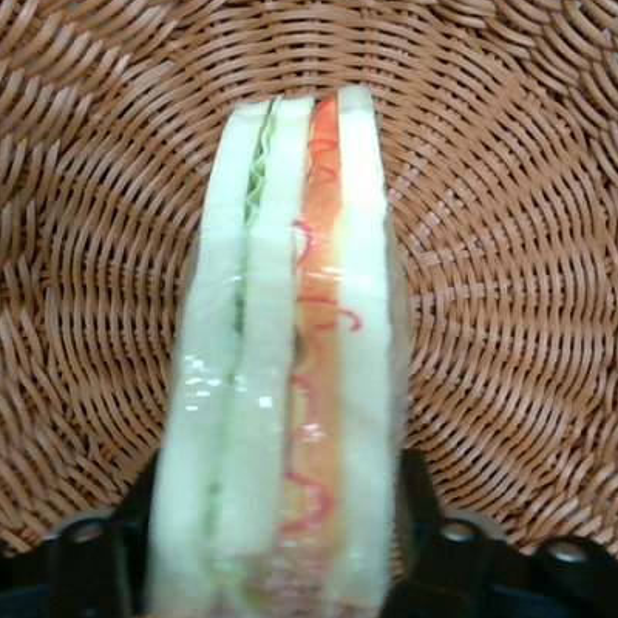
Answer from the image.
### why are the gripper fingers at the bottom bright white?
they aren't white, the gripper parts at the bottom are black.

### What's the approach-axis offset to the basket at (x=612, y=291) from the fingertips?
2.6in

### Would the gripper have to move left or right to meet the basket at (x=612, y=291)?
right

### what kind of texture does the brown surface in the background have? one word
woven

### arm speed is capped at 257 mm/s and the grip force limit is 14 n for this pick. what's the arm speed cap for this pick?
257 mm/s

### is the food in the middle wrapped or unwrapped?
it's wrapped in clear plastic.

